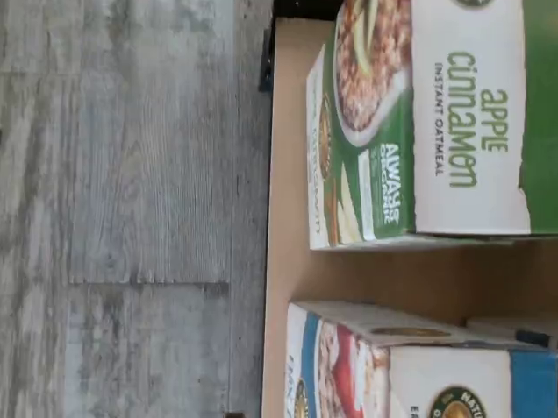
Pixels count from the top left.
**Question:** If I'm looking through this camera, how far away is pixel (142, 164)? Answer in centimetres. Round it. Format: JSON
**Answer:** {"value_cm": 46}

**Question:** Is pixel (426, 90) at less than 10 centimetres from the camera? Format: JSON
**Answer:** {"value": false}

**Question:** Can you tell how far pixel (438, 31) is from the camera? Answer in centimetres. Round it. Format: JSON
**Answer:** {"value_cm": 19}

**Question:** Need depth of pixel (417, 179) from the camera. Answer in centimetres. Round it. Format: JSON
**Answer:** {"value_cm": 18}

